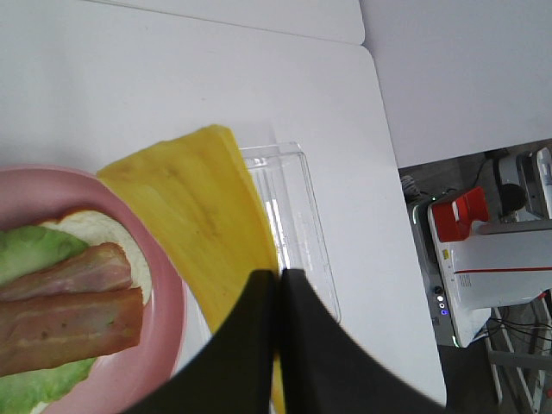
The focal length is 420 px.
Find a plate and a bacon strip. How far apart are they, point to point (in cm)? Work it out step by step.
Plate: pixel (37, 193), depth ~ 30.0 cm
Bacon strip: pixel (47, 331), depth ~ 26.9 cm
Offset in the image plane ~ 8.9 cm
Depth offset = 30.0 - 26.9 = 3.1 cm
Distance = sqrt(offset in the image plane**2 + depth offset**2) = sqrt(8.9**2 + 3.1**2) = 9.4 cm
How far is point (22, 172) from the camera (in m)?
0.28
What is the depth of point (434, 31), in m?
0.63
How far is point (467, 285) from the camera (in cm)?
181.5
